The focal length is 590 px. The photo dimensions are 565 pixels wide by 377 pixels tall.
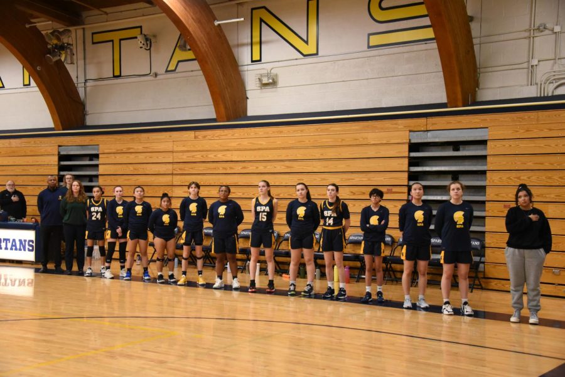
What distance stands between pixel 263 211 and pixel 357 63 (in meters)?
4.20

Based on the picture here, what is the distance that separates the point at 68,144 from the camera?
48.3 feet

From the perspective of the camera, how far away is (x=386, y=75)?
11336mm

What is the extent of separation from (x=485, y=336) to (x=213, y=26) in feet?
28.6

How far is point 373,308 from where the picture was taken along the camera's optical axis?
25.8ft

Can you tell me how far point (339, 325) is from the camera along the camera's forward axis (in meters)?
6.63

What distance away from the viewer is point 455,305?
8273 mm

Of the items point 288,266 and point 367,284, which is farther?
point 288,266

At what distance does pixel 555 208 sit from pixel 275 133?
539cm

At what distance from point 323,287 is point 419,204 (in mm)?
2652

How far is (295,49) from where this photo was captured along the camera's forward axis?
1230cm

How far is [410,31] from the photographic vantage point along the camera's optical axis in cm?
1102

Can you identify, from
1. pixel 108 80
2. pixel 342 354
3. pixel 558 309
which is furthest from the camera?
pixel 108 80

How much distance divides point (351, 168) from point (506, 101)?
9.70 ft

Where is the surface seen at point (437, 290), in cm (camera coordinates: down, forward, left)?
(168, 973, -253)

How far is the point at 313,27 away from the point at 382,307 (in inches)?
252

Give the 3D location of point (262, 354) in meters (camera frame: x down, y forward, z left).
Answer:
(1.46, 5.23, 0.17)

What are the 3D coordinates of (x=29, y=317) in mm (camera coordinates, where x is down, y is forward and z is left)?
(1472, 6801, 2890)

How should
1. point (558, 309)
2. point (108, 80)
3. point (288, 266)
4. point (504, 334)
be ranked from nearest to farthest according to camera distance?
point (504, 334), point (558, 309), point (288, 266), point (108, 80)

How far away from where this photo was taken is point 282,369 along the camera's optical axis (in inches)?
187

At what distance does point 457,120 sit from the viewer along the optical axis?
10211 mm

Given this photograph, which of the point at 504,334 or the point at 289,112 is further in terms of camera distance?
the point at 289,112

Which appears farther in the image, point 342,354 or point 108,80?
point 108,80
